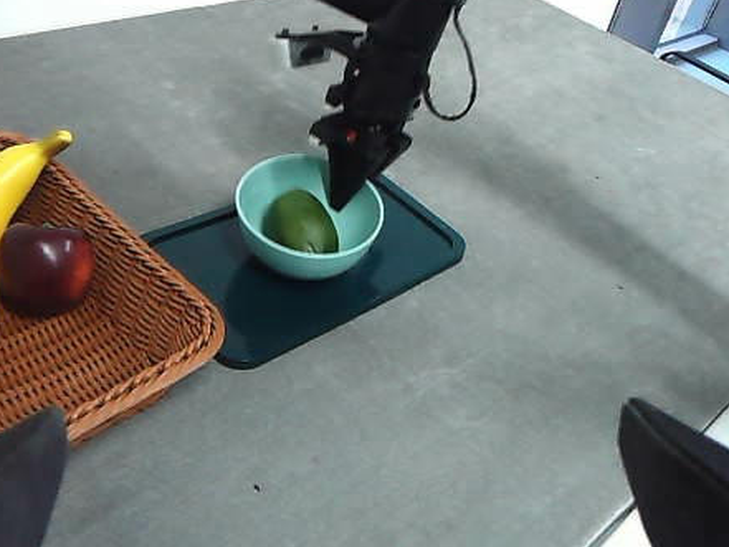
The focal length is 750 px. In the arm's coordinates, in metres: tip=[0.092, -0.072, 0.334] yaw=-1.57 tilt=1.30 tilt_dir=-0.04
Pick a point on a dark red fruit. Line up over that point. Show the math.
Dark red fruit: pixel (45, 266)
Going straight down, the gripper lands: below the image
Offset right in the image ≈ -0.170 m
Offset up in the image ≈ 0.315 m
Image right, in the arm's axes = (cos(yaw), sin(yaw)) = (cos(-1.57), sin(-1.57)) = (0.001, -1.000)
Image up, in the arm's axes = (-sin(yaw), cos(yaw)) = (1.000, 0.001)
Move = offset right × image right + offset up × image up = -0.170 × (0.001, -1.000) + 0.315 × (1.000, 0.001) = (0.315, 0.170) m
Target = tip + move = (0.092, -0.072) + (0.315, 0.170) = (0.407, 0.098) m
Distance to move = √(0.315² + 0.170²) = 0.358 m
Lined up before moving (within 0.02 m)? 0.358 ≥ 0.02, so no
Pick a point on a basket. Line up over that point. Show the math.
Basket: pixel (121, 341)
Going straight down, the gripper lands: below the image
Offset right in the image ≈ -0.121 m
Offset up in the image ≈ 0.308 m
Image right, in the arm's axes = (cos(yaw), sin(yaw)) = (cos(-1.57), sin(-1.57)) = (0.001, -1.000)
Image up, in the arm's axes = (-sin(yaw), cos(yaw)) = (1.000, 0.001)
Move = offset right × image right + offset up × image up = -0.121 × (0.001, -1.000) + 0.308 × (1.000, 0.001) = (0.308, 0.121) m
Target = tip + move = (0.092, -0.072) + (0.308, 0.121) = (0.400, 0.049) m
Distance to move = √(0.308² + 0.121²) = 0.331 m
Lined up before moving (within 0.02 m)? 0.331 ≥ 0.02, so no
